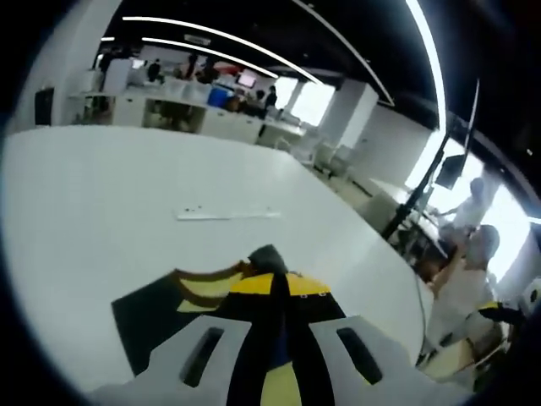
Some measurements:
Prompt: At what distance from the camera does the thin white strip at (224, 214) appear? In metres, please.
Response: 0.410 metres

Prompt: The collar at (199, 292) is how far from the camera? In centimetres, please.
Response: 22.5 centimetres

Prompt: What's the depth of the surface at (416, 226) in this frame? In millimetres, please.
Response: 608 millimetres

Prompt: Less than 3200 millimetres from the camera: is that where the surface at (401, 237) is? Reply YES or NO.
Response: YES

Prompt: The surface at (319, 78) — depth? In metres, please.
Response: 4.625 metres

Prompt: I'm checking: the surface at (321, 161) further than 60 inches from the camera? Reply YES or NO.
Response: YES

